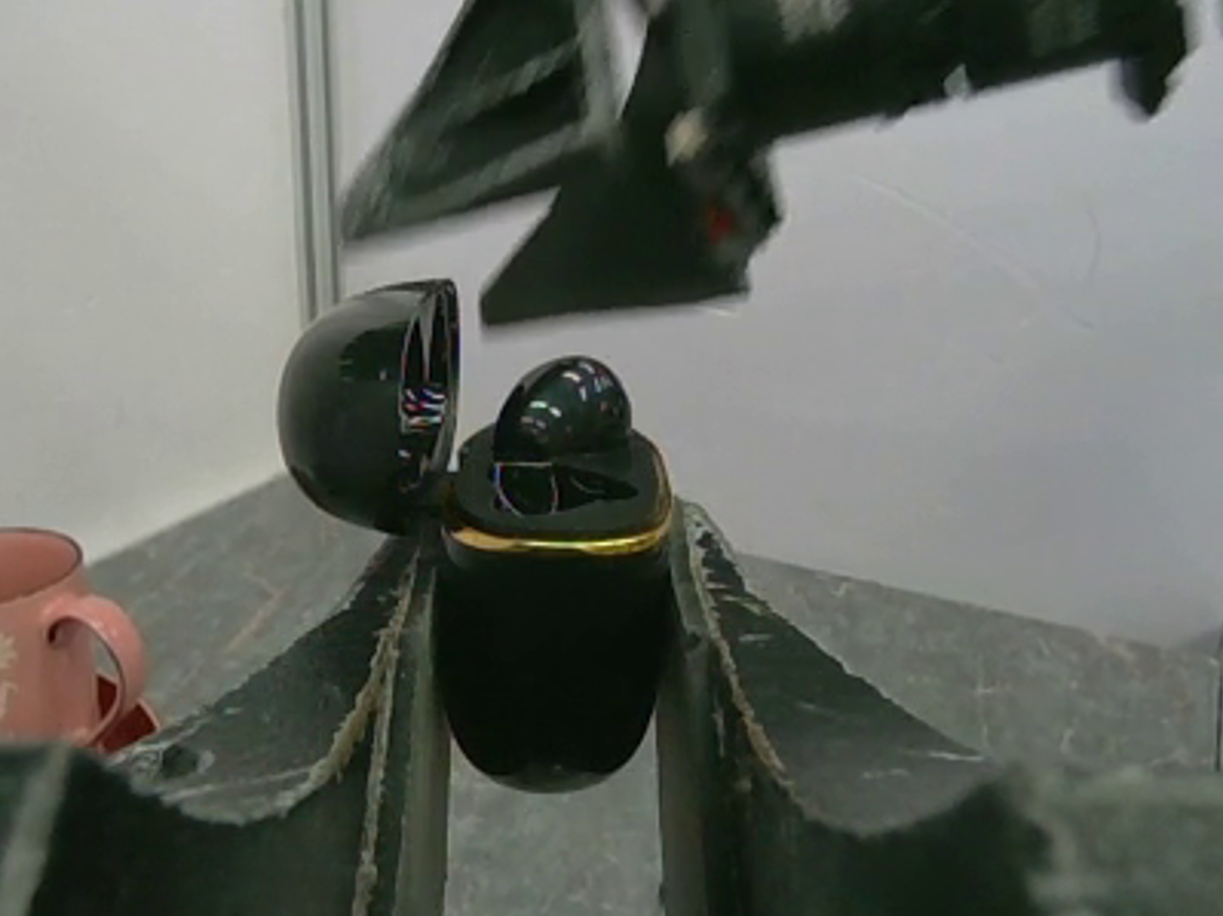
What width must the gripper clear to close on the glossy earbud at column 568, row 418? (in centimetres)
approx. 1.4 cm
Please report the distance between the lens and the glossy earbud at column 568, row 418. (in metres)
approx. 0.131 m
